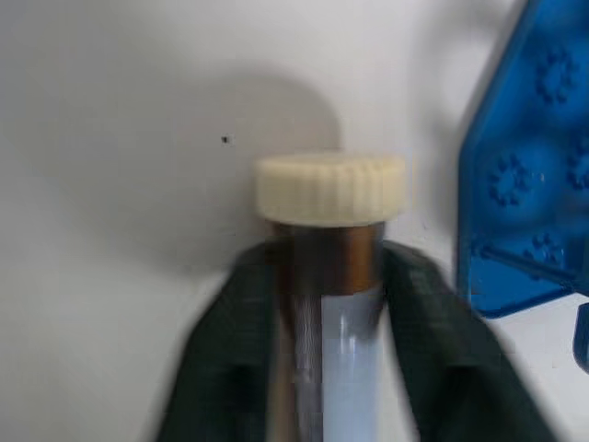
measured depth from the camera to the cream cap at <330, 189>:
0.075 m.
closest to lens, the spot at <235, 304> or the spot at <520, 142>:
The spot at <235, 304>.
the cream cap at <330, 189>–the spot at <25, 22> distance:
0.073 m.
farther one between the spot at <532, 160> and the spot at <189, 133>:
The spot at <532, 160>.
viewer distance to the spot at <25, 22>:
0.076 m.
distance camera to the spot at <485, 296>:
0.134 m.
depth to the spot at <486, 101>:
0.115 m.
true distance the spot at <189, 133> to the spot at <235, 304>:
0.046 m.
